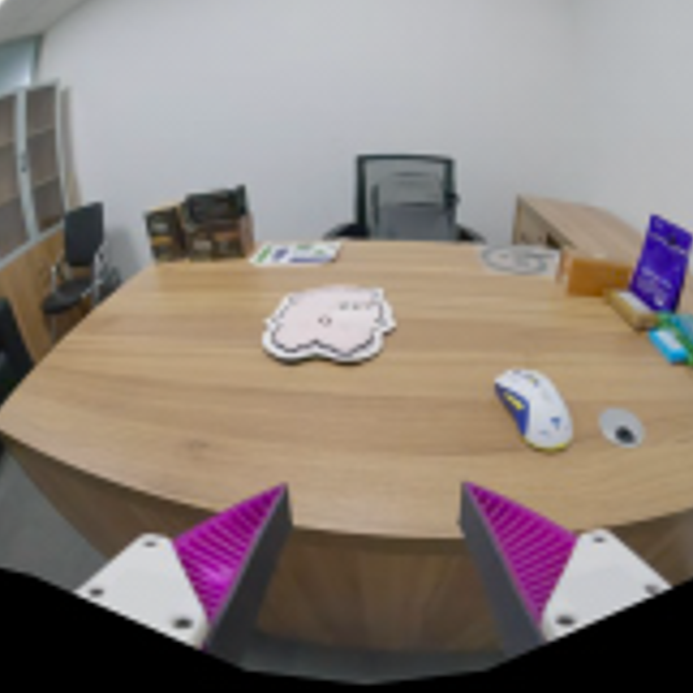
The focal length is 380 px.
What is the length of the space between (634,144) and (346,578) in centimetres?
186.9

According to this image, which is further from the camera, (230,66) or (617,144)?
(230,66)

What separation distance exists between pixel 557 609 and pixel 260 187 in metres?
2.113

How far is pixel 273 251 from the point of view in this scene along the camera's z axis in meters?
0.879

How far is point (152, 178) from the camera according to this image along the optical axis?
1905 mm

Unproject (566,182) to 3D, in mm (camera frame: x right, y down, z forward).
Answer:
(1143, -864, 1596)

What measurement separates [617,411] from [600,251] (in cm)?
69.6

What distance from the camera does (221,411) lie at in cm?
42.7

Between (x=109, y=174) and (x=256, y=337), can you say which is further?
(x=109, y=174)

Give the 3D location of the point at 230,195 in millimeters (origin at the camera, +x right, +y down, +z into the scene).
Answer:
(-270, -344, 788)

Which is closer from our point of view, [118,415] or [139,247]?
[118,415]

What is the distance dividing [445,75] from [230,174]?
1.250m

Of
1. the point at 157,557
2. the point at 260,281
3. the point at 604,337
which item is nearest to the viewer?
the point at 157,557

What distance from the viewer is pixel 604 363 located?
0.454m

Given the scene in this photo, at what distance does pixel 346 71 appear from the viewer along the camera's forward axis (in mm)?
1486

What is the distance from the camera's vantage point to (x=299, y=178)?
6.028 ft

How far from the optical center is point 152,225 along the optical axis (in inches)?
32.81

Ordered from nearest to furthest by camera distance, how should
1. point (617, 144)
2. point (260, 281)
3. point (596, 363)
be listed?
point (596, 363) < point (260, 281) < point (617, 144)

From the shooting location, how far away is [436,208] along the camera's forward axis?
1352 millimetres

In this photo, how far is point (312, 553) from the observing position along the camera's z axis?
347 mm

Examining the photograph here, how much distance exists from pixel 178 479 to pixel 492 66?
200.3 cm

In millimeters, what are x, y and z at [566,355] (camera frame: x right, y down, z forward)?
(314, 13, 477)

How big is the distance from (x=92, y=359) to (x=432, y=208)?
4.093ft
